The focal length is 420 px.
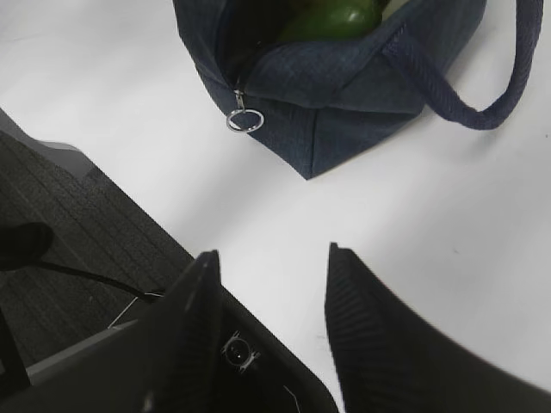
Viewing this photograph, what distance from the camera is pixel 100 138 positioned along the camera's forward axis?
416mm

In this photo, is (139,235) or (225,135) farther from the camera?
(139,235)

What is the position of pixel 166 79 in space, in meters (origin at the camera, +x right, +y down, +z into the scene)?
(-0.113, -0.113, 0.432)

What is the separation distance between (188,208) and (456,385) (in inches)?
13.17

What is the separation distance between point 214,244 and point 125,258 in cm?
82.6

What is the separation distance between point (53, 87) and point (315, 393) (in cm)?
71.8

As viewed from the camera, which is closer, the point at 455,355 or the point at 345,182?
the point at 455,355

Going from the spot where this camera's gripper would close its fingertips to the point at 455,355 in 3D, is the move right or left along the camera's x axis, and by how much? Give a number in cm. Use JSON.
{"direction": "right", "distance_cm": 3.0}

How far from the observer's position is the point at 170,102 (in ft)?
1.381

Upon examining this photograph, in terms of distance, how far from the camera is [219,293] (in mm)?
115

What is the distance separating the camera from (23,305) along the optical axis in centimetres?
109.9

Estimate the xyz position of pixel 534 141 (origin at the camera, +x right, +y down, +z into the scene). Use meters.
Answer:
(0.214, -0.041, 0.355)

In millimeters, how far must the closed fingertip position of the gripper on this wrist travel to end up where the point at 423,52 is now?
148

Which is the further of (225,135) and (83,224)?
(83,224)

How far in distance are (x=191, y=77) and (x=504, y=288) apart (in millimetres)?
336

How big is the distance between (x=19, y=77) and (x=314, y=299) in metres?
0.392

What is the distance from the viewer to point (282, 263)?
0.350 meters

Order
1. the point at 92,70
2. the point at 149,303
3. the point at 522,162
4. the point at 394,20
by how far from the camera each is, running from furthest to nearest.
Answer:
1. the point at 149,303
2. the point at 92,70
3. the point at 522,162
4. the point at 394,20

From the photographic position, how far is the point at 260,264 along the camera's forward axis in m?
0.352

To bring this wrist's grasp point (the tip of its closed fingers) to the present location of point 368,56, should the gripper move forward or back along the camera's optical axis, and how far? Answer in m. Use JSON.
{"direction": "forward", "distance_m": 0.085}

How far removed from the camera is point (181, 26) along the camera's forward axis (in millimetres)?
273

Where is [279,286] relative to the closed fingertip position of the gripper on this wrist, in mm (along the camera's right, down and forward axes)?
(3, 52, 223)

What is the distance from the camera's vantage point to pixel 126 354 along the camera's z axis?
0.071m

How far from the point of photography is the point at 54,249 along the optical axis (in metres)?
1.141

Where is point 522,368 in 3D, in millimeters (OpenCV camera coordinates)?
(171, 124, 297)

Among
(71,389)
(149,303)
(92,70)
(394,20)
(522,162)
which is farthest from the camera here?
(149,303)
